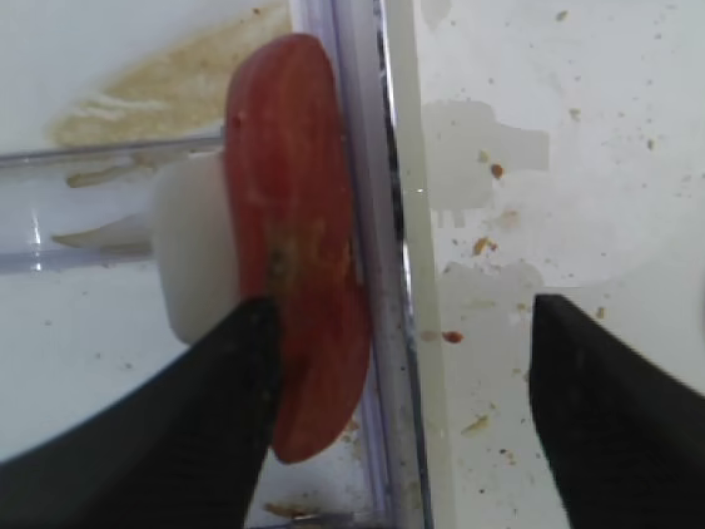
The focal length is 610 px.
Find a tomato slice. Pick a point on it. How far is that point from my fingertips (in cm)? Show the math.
Where the fingertips would meet: pixel (407, 340), depth: about 12.1 cm
Tomato slice: pixel (291, 196), depth: about 12.7 cm
Forward = object depth - fingertip depth = 12.7 - 12.1 = 0.6 cm
Right of the fingertips: about -2.4 cm
Down from the fingertips: about -2.9 cm
Distance = sqrt(forward^2 + right^2 + down^2) = sqrt(0.6^2 + (-2.4)^2 + (-2.9)^2) = 3.8 cm
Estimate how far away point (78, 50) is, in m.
0.17
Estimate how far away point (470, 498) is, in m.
0.21
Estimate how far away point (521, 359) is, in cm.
19.6
